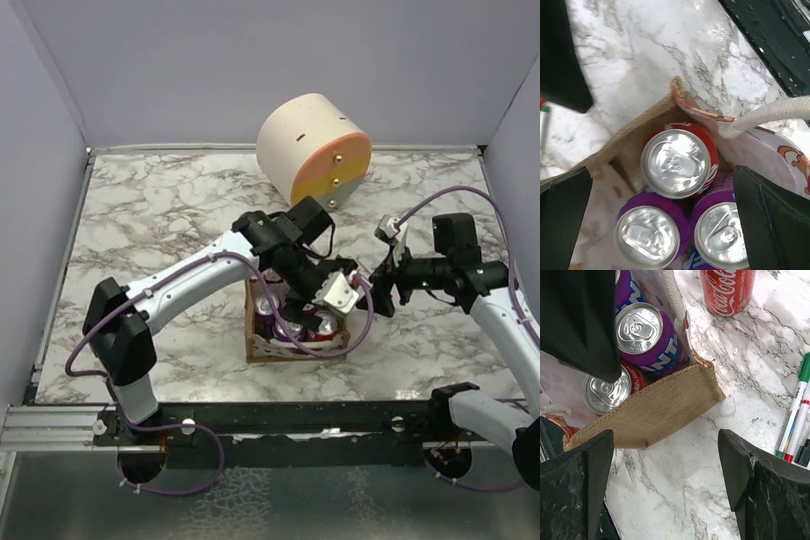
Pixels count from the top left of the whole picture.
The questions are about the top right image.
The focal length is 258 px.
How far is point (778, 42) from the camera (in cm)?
29.2
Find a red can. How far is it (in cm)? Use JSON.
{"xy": [678, 162], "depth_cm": 19.8}
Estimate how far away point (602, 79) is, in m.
0.324
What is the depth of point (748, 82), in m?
0.299
